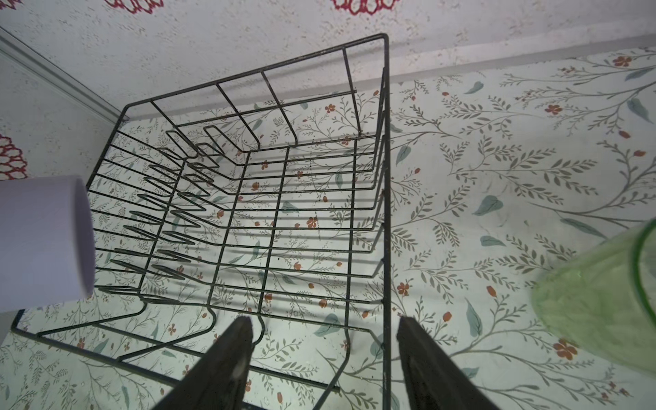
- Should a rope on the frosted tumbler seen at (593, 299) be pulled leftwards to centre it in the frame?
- yes
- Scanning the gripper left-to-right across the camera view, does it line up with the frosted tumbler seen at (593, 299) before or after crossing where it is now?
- after
